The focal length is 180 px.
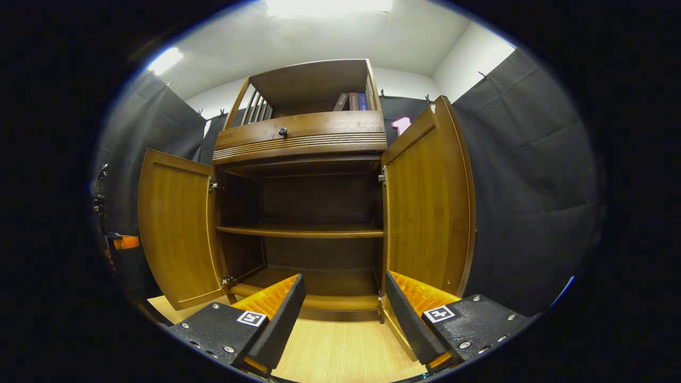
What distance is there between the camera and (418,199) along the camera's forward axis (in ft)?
0.857

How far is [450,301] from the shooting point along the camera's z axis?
71mm

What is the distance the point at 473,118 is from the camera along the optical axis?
31.65 inches

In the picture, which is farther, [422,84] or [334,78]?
[422,84]

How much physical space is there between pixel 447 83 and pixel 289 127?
235.4 centimetres

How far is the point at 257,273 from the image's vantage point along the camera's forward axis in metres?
0.687

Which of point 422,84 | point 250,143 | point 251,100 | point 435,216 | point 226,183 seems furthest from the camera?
point 422,84

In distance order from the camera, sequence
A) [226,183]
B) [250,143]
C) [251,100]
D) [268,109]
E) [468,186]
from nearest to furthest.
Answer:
[468,186] < [250,143] < [226,183] < [251,100] < [268,109]

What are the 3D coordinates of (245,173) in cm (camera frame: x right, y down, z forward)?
(-40.7, -10.4, 62.8)

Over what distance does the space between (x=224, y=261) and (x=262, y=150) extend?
483 millimetres

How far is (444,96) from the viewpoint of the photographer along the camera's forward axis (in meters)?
0.157

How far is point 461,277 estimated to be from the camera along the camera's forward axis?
0.134 meters

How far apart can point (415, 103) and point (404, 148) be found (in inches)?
45.03

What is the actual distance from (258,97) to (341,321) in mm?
1261

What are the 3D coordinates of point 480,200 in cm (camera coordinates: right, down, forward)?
(86.3, 3.8, 79.9)

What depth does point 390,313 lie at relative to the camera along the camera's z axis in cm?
35.2

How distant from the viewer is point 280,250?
32.69 inches

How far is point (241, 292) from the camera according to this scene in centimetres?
46.0

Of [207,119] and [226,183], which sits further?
[207,119]

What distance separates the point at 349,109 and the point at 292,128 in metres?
0.402

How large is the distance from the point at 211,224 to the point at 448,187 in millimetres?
643

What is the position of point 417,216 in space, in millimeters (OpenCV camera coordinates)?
(128, 41, 267)

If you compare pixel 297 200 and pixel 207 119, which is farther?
pixel 207 119
